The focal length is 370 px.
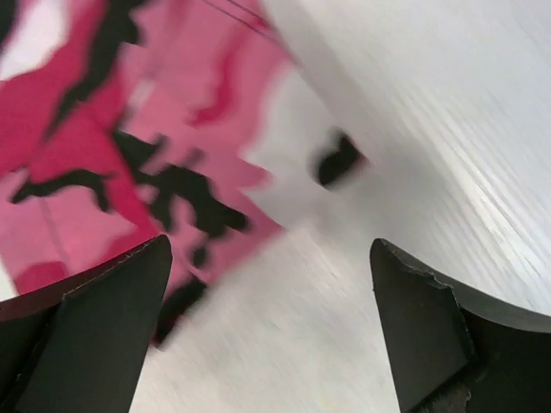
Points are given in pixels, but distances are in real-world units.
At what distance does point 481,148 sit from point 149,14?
20.8 centimetres

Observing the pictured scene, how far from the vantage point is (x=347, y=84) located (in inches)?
8.97

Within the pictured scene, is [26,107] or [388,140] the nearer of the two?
[388,140]

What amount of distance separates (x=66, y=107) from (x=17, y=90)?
0.046m

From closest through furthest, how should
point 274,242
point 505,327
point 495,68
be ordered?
point 505,327
point 495,68
point 274,242

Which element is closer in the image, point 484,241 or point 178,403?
point 484,241

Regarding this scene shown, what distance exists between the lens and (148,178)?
22.5 cm

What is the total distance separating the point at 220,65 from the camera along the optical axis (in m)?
0.203

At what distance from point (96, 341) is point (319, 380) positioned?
0.654 feet

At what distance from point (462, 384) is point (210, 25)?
200 millimetres

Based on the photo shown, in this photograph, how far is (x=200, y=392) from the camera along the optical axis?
0.289 m

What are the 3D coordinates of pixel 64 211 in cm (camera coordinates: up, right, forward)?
(-0.3, -13.9, 24.6)

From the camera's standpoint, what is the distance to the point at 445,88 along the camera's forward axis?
0.691 feet

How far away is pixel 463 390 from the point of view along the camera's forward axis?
0.237 feet

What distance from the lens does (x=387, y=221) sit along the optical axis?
0.230 metres

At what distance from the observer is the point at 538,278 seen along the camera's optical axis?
0.206m

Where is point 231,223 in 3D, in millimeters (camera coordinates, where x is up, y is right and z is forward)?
(-10, -25, 214)

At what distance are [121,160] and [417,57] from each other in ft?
0.623

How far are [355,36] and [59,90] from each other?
200 mm

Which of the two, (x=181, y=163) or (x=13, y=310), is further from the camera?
(x=181, y=163)

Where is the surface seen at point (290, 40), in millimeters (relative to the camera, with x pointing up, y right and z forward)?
(106, 9, 236)

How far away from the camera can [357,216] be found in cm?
23.5

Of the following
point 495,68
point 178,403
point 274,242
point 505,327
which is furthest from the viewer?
point 178,403
